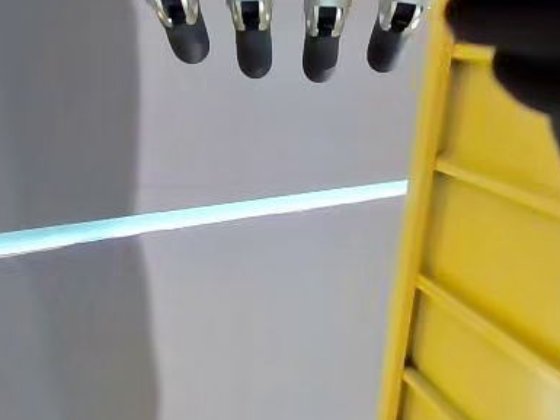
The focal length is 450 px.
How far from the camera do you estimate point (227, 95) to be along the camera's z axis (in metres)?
0.668

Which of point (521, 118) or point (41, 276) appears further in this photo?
point (41, 276)

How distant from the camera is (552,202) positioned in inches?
8.30

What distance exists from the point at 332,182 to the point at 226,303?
0.921 feet

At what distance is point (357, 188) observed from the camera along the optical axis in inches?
31.86

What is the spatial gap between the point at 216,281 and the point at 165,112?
0.299m

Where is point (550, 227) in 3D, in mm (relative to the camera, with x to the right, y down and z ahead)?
(123, 8, 213)

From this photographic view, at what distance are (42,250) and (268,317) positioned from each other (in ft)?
1.313

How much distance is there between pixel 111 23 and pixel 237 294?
0.474m

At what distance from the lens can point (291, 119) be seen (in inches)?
28.19

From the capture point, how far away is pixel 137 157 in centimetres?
66.1

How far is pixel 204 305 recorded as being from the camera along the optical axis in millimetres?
785

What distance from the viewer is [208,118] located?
66.5 centimetres

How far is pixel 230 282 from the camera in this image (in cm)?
78.6

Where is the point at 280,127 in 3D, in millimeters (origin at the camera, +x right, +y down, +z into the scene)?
(0, -132, 715)

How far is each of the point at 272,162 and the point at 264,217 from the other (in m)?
0.095

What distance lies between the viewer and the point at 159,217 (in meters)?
0.694

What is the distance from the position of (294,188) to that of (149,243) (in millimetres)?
254

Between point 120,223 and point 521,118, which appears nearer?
point 521,118

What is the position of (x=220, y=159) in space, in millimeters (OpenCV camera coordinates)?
(-93, -79, 701)
